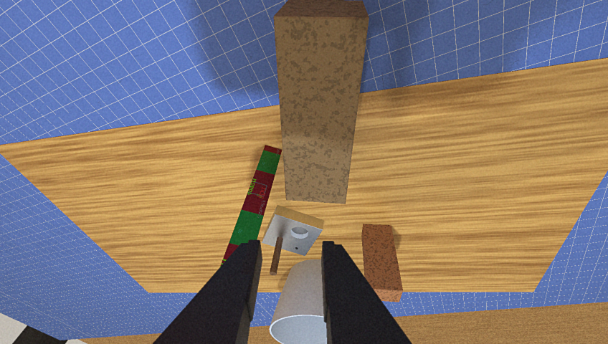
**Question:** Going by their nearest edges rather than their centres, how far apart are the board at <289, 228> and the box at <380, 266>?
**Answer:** approximately 4.8 cm

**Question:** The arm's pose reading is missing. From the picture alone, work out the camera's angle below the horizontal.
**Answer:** approximately 50°

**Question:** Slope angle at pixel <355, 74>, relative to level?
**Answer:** approximately 0°

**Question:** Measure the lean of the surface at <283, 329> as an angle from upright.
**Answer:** approximately 9°

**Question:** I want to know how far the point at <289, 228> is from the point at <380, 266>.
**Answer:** approximately 11.2 cm

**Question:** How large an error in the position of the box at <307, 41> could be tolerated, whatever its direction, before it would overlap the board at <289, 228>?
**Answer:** approximately 7.3 cm

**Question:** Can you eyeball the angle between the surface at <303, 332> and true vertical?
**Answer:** approximately 9°

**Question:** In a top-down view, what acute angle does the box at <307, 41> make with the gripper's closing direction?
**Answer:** approximately 89°

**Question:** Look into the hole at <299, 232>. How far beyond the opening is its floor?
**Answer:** approximately 0.7 cm

